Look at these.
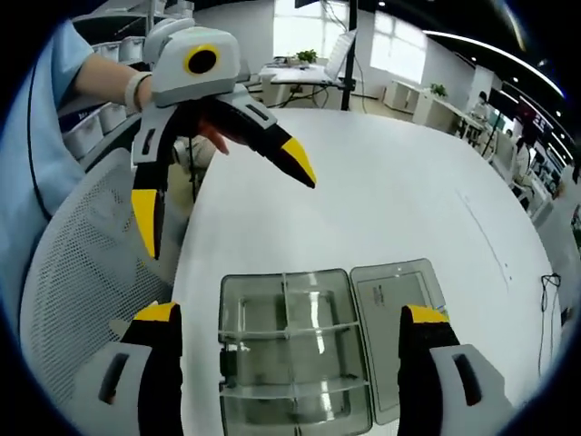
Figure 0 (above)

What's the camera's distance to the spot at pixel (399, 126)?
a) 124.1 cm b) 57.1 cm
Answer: b
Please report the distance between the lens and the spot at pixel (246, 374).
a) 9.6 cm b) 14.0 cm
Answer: b
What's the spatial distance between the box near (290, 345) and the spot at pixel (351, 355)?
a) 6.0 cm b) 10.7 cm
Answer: a
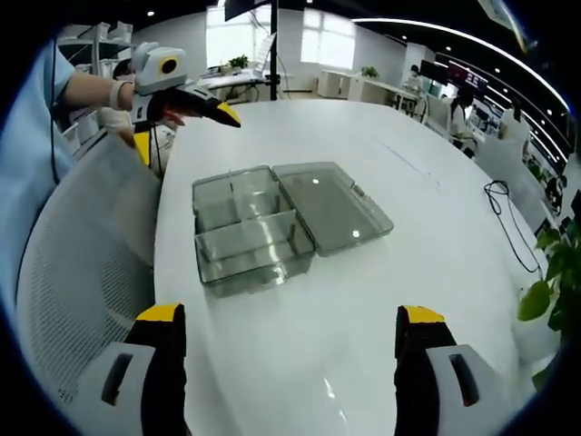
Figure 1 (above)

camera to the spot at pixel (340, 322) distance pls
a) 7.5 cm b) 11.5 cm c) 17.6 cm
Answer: c
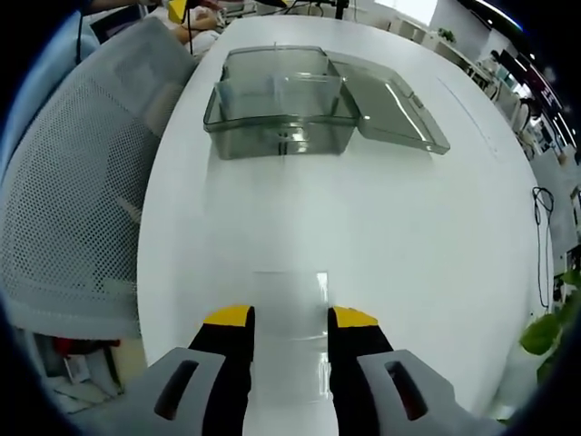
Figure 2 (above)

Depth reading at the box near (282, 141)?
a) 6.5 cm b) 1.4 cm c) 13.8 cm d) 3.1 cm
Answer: c
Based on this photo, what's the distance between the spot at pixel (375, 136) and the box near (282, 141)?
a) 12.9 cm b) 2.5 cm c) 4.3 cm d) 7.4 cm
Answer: d
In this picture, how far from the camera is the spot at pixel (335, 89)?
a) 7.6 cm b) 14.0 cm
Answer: b
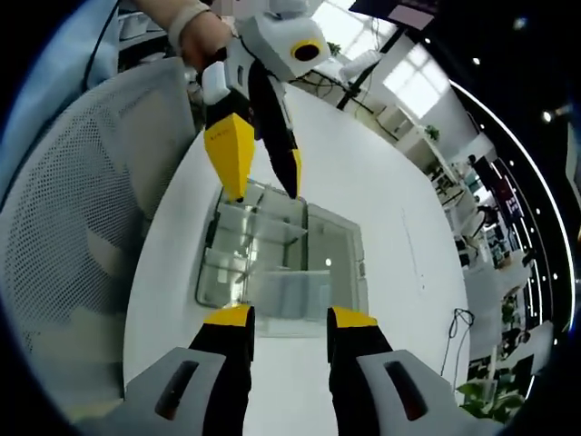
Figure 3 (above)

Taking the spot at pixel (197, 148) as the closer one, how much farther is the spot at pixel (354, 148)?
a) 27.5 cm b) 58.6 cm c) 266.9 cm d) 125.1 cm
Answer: a
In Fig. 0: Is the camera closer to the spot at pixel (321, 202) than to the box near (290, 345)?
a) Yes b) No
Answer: b
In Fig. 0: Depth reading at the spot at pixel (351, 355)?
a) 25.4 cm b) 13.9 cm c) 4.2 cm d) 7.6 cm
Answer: b
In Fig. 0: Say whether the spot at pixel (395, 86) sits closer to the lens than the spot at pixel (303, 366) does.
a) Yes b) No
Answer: b
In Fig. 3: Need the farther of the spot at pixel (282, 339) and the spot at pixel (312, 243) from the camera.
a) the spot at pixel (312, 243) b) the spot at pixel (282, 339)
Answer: a
